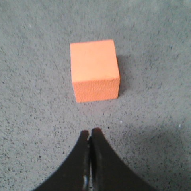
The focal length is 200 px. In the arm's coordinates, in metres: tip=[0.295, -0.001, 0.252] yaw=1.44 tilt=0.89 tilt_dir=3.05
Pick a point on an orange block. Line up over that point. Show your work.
Orange block: at (94, 70)
Where the gripper would land: (101, 176)
Gap right in the image ≈ -0.003 m
Gap up in the image ≈ 0.113 m
Image right, in the arm's axes = (cos(yaw), sin(yaw)) = (cos(1.44), sin(1.44)) = (0.130, 0.991)
Image up, in the arm's axes = (-sin(yaw), cos(yaw)) = (-0.991, 0.130)
Move = gap right × image right + gap up × image up = -0.003 × (0.130, 0.991) + 0.113 × (-0.991, 0.130) = (-0.112, 0.012) m
New position = tip + move = (0.295, -0.001) + (-0.112, 0.012) = (0.183, 0.011) m
Distance to move = √((-0.112)² + 0.012²) = 0.113 m
Lined up before the move (within 0.02 m)? 0.113 ≥ 0.02, so no
